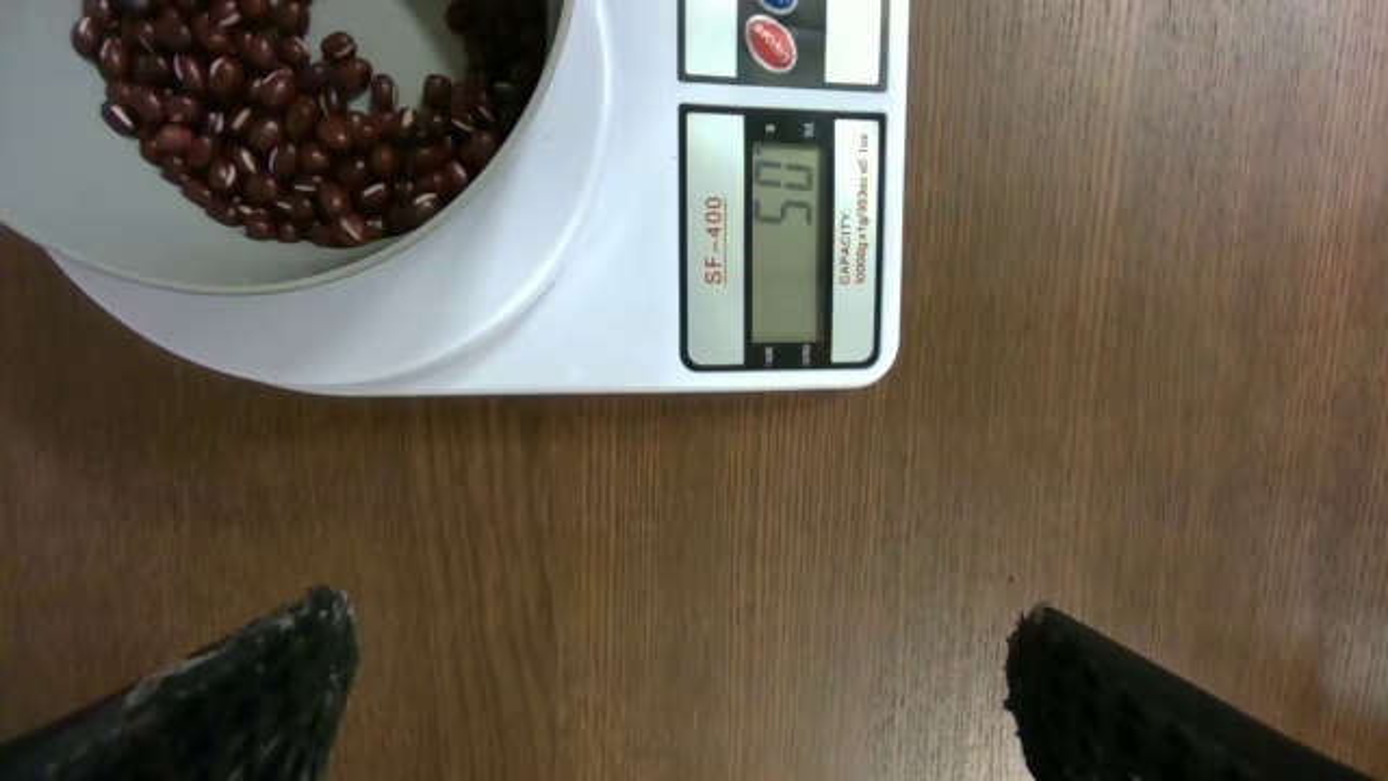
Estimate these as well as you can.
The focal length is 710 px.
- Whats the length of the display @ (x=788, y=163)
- 5.2 cm
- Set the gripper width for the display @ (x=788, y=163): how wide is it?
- 1.9 cm
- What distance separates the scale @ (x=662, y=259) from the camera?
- 18.3 cm
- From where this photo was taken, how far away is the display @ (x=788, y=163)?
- 18.6 cm
